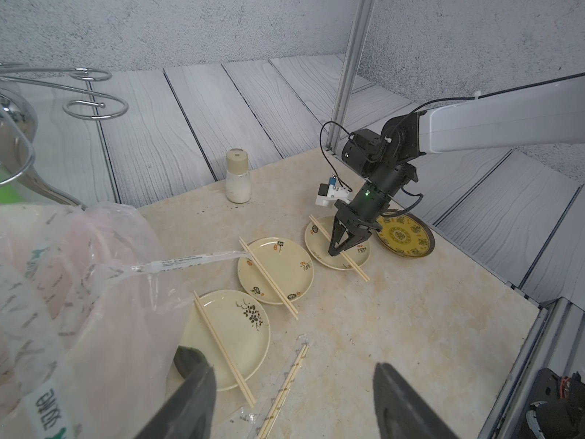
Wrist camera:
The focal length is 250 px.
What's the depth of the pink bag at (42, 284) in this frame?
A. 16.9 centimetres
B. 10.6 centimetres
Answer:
A
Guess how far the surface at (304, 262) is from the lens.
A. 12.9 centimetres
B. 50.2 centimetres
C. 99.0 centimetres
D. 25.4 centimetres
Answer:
B
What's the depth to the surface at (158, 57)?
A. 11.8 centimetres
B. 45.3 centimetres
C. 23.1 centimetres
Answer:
B
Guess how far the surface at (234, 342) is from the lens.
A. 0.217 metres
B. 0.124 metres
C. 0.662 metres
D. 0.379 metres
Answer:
D
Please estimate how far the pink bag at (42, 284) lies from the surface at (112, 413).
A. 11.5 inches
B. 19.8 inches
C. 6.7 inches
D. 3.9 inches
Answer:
D
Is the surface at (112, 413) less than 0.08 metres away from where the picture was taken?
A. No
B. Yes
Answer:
A
